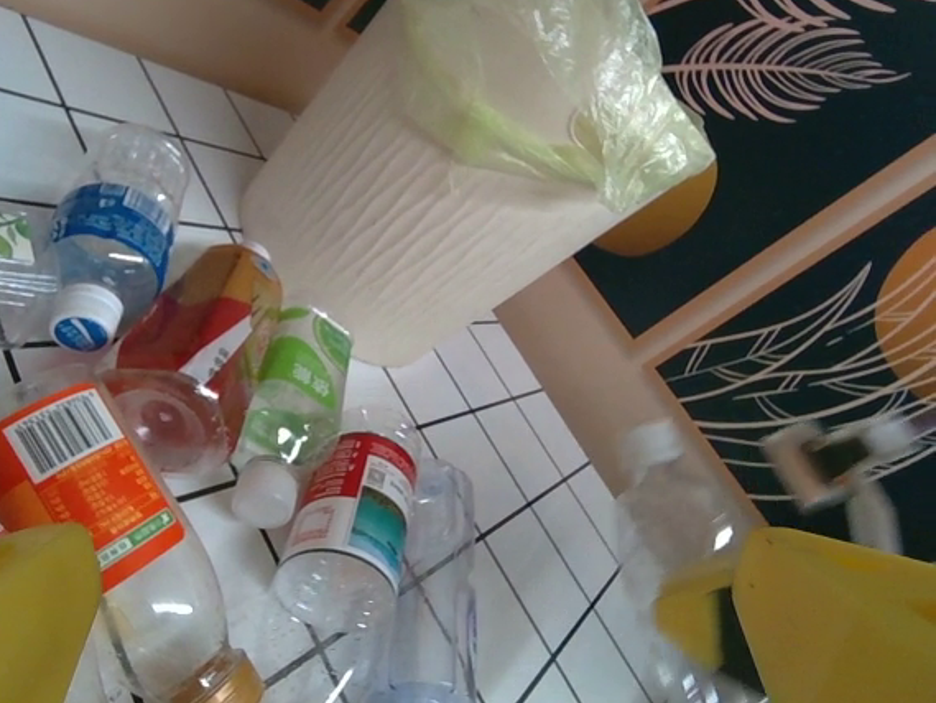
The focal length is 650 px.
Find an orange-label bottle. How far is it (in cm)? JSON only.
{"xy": [56, 461], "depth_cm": 24.3}
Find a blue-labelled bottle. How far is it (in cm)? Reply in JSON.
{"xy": [115, 223], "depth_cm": 33.8}
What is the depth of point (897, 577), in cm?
7.4
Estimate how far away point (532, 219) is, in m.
0.435
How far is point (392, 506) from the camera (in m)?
0.357
